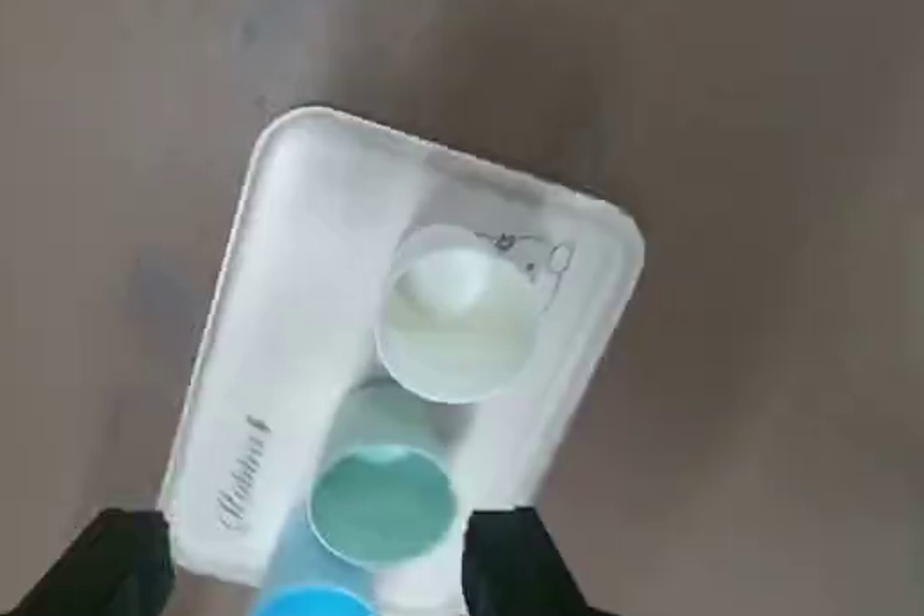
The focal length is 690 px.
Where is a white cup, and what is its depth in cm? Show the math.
Position in the image: (459, 318)
Opposite edges: (384, 298), (536, 337)
Size in the image = √((536 − 384)² + (337 − 298)²) = 157 px
Real size ≈ 8.5 cm
Distance from the camera = focal length × real size ÷ size in the image = 690 × 8.5 ÷ 157 = 37.4 cm
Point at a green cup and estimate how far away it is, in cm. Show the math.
Position in the image: (384, 500)
Opposite edges: (349, 393), (397, 561)
Size in the image = √((397 − 349)² + (561 − 393)²) = 175 px
Real size ≈ 10.0 cm
Distance from the camera = focal length × real size ÷ size in the image = 690 × 10.0 ÷ 175 = 39.4 cm
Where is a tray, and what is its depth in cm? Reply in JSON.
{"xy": [336, 188], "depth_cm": 37.2}
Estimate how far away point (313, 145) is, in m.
0.363
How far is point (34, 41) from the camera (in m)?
0.346
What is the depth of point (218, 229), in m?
0.381
